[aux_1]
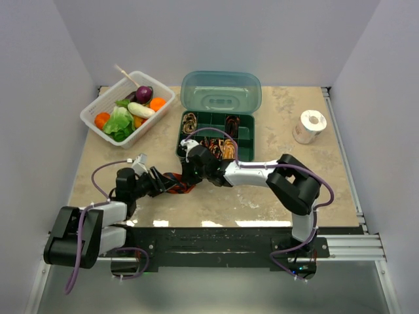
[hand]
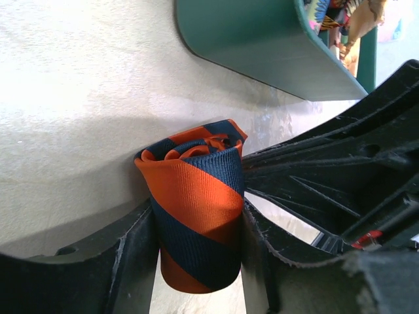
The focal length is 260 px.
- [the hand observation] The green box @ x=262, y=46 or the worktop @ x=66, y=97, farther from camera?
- The green box.
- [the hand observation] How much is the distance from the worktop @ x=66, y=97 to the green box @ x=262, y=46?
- About 10.9 cm.
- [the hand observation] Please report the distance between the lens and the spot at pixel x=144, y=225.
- About 10.2 cm.
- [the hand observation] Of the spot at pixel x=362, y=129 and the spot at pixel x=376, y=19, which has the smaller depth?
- The spot at pixel x=362, y=129.
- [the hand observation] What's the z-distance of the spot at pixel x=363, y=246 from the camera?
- About 15.5 cm.
